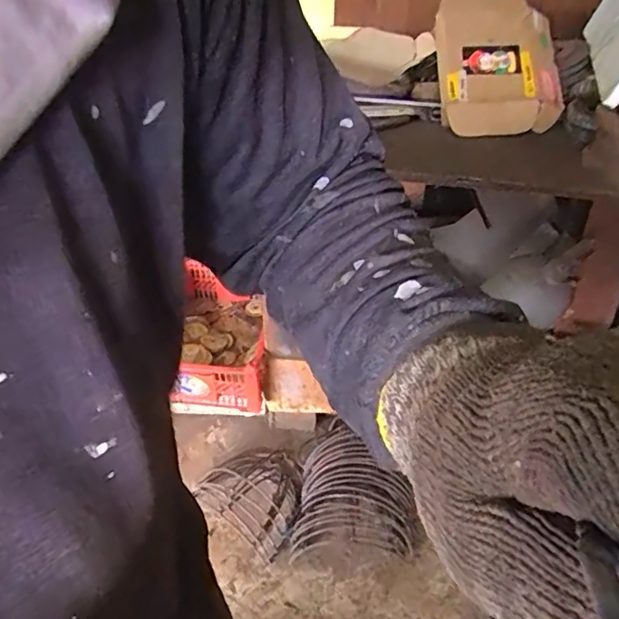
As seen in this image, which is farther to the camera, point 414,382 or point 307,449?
point 307,449

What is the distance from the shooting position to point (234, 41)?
23.0 centimetres

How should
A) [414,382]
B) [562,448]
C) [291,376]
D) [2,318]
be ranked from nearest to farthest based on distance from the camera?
[562,448] → [2,318] → [414,382] → [291,376]

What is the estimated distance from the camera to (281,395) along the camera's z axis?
1.375 meters

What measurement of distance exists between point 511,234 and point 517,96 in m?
0.378

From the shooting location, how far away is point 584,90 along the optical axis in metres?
1.111

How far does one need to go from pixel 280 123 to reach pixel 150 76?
8.3 cm

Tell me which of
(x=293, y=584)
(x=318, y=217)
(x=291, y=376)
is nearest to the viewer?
(x=318, y=217)

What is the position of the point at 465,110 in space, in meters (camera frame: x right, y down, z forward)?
(0.346, -0.442, 1.209)

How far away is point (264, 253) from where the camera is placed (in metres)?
0.322

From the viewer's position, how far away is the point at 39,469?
19.5 centimetres

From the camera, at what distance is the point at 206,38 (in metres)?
0.216

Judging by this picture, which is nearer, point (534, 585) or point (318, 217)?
point (534, 585)

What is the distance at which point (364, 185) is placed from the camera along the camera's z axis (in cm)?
29.9

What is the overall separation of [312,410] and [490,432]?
1.289 meters

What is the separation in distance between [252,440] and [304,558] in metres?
0.368

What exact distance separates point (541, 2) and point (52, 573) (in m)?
1.924

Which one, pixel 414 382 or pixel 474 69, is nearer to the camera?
pixel 414 382

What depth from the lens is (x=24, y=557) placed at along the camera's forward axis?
0.194 m

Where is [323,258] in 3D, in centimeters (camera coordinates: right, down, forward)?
(0.7, -2.7, 28.6)

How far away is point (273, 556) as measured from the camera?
120.8 cm

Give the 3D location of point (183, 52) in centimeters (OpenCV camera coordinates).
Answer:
(-4.7, -9.7, 20.6)

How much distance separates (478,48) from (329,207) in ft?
3.531
